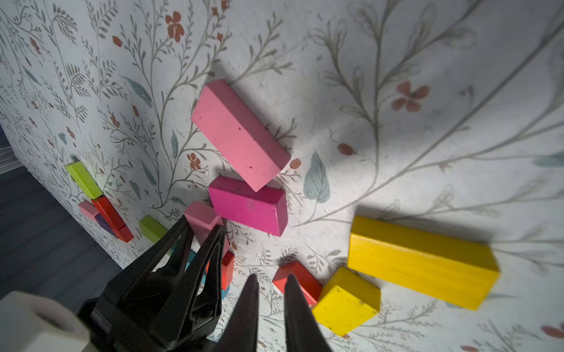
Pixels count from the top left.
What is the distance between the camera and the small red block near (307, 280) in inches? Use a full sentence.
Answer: Along the camera's viewing axis, the small red block near (307, 280) is 6.5 inches out.
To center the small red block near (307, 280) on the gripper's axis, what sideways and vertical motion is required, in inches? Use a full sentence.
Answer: Aligning the claw with the small red block near (307, 280) in the gripper's own frame takes 1.1 inches right and 2.4 inches down.
